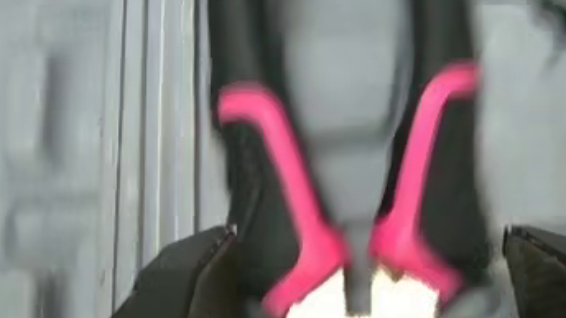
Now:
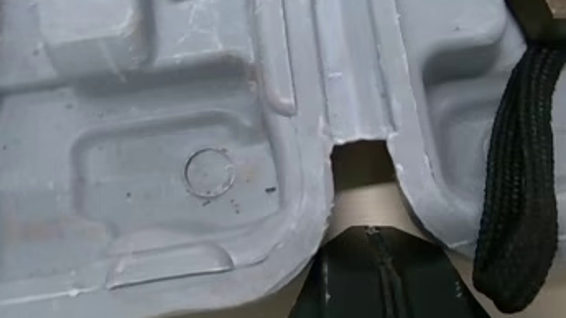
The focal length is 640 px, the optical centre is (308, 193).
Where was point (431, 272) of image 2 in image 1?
out of view
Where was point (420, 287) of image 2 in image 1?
out of view
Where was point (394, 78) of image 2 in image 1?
out of view
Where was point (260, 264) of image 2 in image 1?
out of view
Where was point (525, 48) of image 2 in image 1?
out of view
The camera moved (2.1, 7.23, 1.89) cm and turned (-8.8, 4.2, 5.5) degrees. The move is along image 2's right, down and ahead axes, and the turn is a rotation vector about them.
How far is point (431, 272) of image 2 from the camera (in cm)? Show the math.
Match in image 1: out of view, so can't triangulate
Depth by eye ≈ 7.4 cm
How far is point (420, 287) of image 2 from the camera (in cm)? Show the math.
Match in image 1: out of view, so can't triangulate
Depth by eye ≈ 7.2 cm
